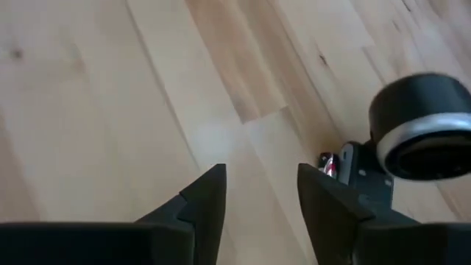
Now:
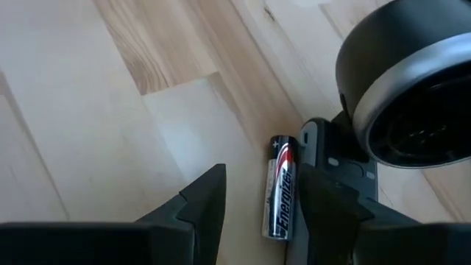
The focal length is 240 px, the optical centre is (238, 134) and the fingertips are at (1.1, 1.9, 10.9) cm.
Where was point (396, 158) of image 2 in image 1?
[402, 174]
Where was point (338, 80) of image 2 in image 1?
[370, 120]
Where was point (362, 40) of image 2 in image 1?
[385, 102]
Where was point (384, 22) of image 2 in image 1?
[401, 93]
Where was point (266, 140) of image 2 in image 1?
[317, 155]
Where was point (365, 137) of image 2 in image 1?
[382, 161]
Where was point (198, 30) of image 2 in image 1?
[274, 76]
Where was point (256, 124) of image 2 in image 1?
[311, 143]
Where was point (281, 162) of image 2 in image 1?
[327, 170]
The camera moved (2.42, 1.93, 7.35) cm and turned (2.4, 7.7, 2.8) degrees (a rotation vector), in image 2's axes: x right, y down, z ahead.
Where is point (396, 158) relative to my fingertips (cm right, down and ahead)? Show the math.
In image 1: (402, 174)
Lens distortion: small
Without the rotation = (402, 174) rotated by (-2.4, -7.7, -2.8) degrees = (361, 174)
Disparity in x = 361 - 396 = -35 px
Pixels from centre = 361 - 238 = 123 px
Depth = (focal length * move right - pixels from centre * move ahead) / disparity = (240 * 2.42 - 123 * 7.35) / (-35) = (580.8 - 904.05) / (-35) = -323.25 / (-35) = 9.2 cm
Right of the camera = (x - centre x) * depth / focal length = (396 - 238) * 9.2 / 240 = 6.1 cm
Down from the camera = (y - centre y) * depth / focal length = (158 - 134) * 9.2 / 240 = 0.9 cm
From the fingertips = (right, down, depth) - fingertips = (6.1, 0.9, 9.2) - (1.1, 1.9, 10.9) = (5.0, -1.0, -1.7) cm
Would the fingertips close on that exact spot? no
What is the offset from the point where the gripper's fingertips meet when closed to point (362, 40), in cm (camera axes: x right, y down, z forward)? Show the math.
In image 1: (385, 102)
Lens distortion: small
Without the rotation = (385, 102) rotated by (-2.4, -7.7, -2.8) degrees = (342, 108)
Disparity in y = 108 - 40 = 68 px
Pixels from centre = 108 - 134 = -26 px
Depth = (focal length * move down - pixels from centre * move ahead) / disparity = (240 * 1.93 - (-26) * 7.35) / 68 = (463.2 - (-191.1)) / 68 = 654.3 / 68 = 9.6 cm
Right of the camera = (x - centre x) * depth / focal length = (362 - 238) * 9.6 / 240 = 5.0 cm
Down from the camera = (y - centre y) * depth / focal length = (40 - 134) * 9.6 / 240 = -3.8 cm
From the fingertips = (right, down, depth) - fingertips = (5.0, -3.8, 9.6) - (1.1, 1.9, 10.9) = (3.9, -5.7, -1.3) cm
Would the fingertips close on that exact spot? no
